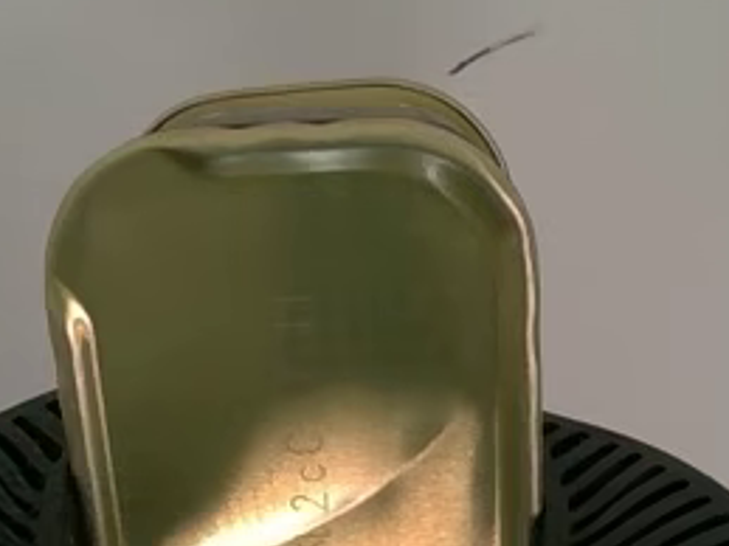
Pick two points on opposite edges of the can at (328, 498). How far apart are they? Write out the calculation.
True size ≈ 4.6 cm
Opposite edges: (89, 509), (542, 489)
Size in the image = sqrt((542 - 89)^2 + (509 - 489)^2) = 453 px
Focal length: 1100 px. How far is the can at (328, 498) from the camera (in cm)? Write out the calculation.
Distance = focal length * true size / size in the image = 1100 * 4.6 / 453 = 11.2 cm
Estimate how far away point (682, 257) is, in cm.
25.7
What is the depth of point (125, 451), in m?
0.111
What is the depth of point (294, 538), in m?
0.114
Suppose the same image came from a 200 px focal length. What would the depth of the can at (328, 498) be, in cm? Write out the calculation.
Distance = focal length * true size / size in the image = 200 * 4.6 / 453 = 2.0 cm
